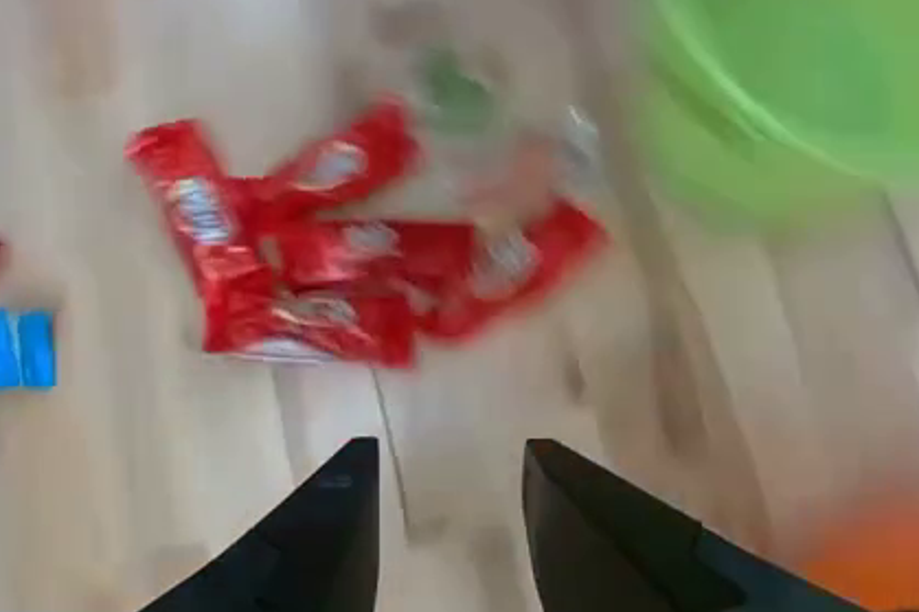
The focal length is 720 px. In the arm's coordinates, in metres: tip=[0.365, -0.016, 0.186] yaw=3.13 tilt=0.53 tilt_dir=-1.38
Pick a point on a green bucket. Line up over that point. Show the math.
Green bucket: pixel (854, 77)
Where the gripper would land: (479, 474)
Gap right in the image ≈ 0.158 m
Gap up in the image ≈ 0.163 m
Image right, in the arm's axes = (cos(yaw), sin(yaw)) = (cos(3.13), sin(3.13)) = (-1.000, 0.012)
Image up, in the arm's axes = (-sin(yaw), cos(yaw)) = (-0.012, -1.000)
Move = gap right * image right + gap up * image up = 0.158 * (-1.000, 0.012) + 0.163 * (-0.012, -1.000) = (-0.160, -0.161) m
New position = tip + move = (0.365, -0.016) + (-0.160, -0.161) = (0.205, -0.177) m
Distance to move = sqrt((-0.160)^2 + (-0.161)^2) = 0.227 m
Lined up to begin with (within 0.02 m)? 0.227 >= 0.02, so no
